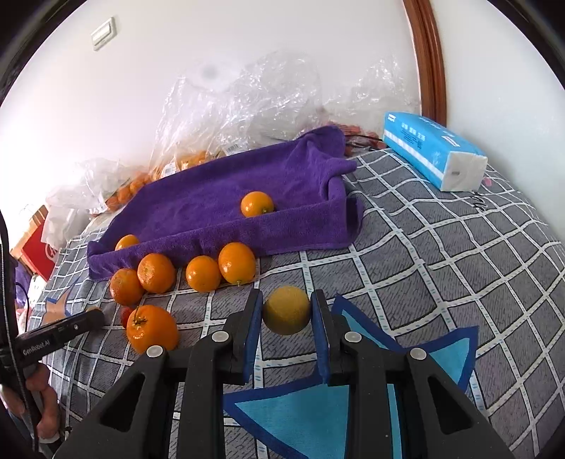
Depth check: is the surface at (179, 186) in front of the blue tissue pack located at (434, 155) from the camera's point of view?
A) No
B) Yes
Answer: A
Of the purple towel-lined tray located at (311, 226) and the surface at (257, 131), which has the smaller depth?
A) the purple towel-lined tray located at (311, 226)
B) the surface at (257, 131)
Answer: A
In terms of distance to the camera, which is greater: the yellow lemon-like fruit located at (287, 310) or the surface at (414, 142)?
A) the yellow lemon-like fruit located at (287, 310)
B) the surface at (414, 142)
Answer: B
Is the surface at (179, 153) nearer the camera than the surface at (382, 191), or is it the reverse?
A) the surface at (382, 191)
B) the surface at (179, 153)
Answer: A
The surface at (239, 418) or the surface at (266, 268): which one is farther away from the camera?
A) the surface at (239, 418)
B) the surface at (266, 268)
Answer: B
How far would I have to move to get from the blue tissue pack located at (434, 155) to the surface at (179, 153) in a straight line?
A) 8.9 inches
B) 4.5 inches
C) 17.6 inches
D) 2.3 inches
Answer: C
